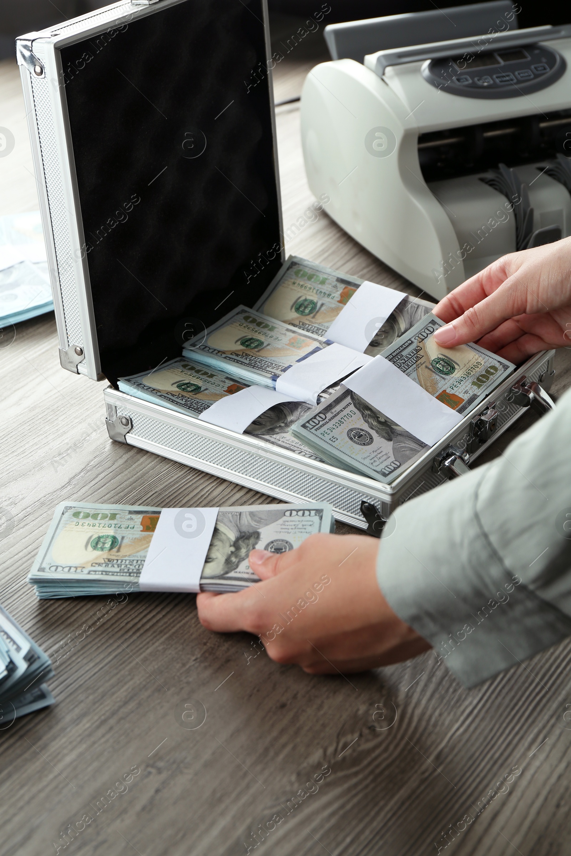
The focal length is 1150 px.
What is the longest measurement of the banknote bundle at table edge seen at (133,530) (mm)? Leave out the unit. 149
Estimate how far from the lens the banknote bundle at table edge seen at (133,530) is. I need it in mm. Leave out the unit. 584
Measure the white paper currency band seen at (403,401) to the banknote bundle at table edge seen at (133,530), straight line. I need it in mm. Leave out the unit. 161
